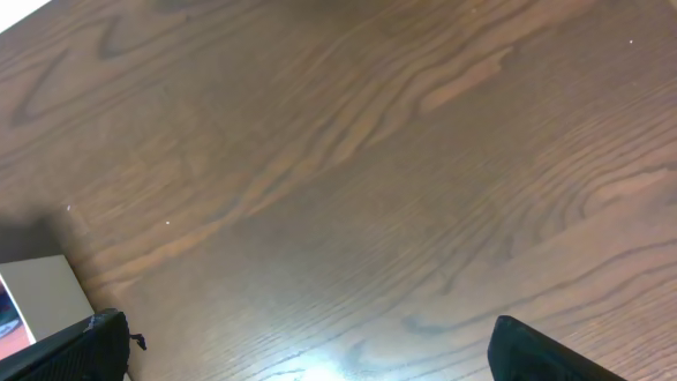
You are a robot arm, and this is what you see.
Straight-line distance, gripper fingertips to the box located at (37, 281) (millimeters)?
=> 401 millimetres.
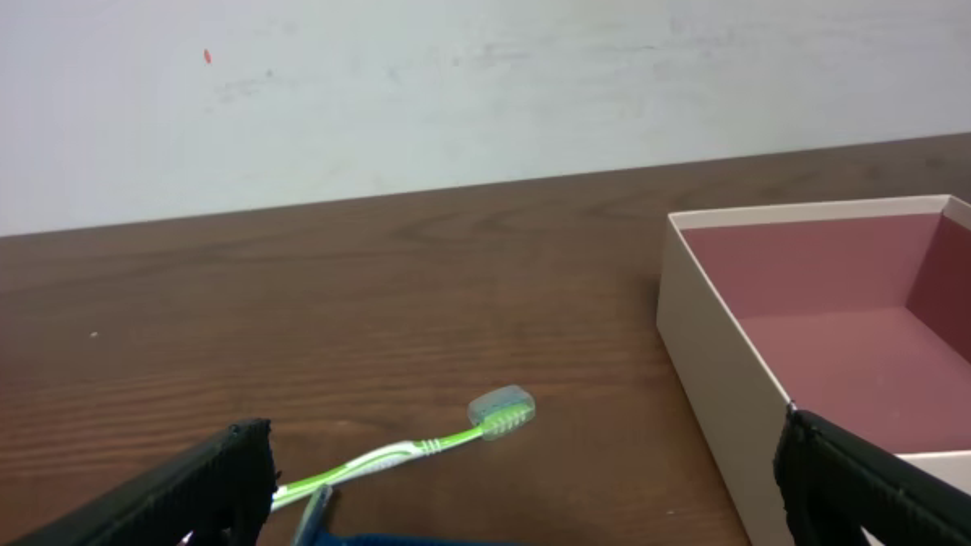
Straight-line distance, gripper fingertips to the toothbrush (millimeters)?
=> 229 millimetres.
